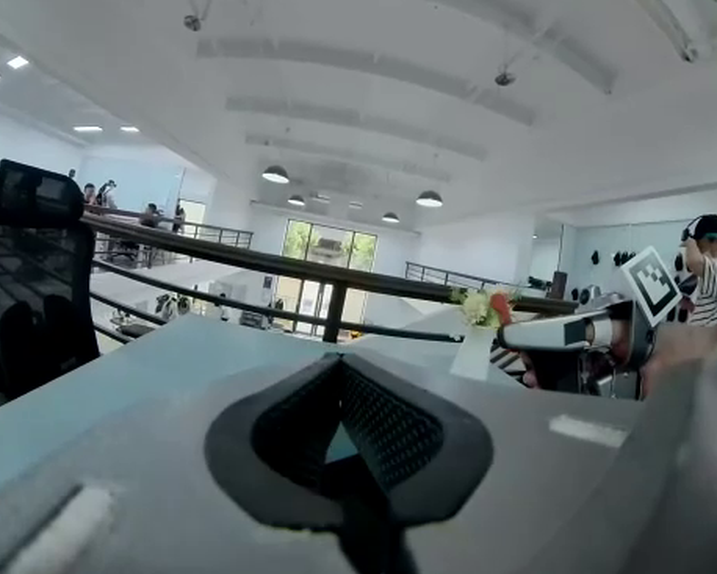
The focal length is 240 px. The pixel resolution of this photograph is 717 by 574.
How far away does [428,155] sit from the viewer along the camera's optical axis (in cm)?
463.7

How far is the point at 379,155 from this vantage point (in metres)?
4.976

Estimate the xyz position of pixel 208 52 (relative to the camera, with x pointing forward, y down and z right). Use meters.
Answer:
(2.067, -3.508, -2.245)

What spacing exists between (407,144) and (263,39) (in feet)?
10.937

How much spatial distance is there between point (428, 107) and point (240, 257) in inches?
160.06

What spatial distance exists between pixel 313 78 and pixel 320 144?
2.001m

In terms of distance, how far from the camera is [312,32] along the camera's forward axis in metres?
1.900

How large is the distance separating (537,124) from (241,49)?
4.909 metres

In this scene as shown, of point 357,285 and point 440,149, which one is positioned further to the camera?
point 440,149

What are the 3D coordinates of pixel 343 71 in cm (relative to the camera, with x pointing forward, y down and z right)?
(261.0, -317.2, -14.9)

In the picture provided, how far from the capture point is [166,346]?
52.6cm

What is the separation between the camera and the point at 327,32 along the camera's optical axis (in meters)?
1.906

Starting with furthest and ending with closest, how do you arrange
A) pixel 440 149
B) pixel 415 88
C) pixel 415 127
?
pixel 440 149
pixel 415 127
pixel 415 88

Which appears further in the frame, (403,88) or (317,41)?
(403,88)

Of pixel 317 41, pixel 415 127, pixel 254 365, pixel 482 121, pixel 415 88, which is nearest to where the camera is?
pixel 254 365

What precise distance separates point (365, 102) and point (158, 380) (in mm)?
4487

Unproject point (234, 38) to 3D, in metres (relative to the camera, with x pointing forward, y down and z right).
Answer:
(1.881, -3.398, -1.680)

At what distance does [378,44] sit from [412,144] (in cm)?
238.7

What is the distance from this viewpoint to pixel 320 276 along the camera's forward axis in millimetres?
931

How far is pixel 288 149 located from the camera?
480.7 cm

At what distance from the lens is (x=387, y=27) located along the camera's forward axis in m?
1.777

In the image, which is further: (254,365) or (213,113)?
(213,113)

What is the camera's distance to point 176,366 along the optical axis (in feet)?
1.549
